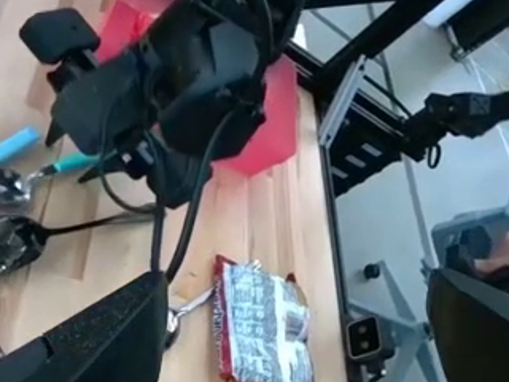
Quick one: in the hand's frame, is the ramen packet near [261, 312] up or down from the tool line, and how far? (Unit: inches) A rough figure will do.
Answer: down 9 inches
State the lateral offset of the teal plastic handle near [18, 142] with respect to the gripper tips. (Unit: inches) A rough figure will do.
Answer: left 8 inches
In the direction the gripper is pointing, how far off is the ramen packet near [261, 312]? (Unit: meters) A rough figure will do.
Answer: 0.34 meters
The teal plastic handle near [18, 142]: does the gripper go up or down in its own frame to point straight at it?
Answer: down
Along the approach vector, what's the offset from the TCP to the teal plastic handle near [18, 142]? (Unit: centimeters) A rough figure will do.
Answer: 33 centimeters
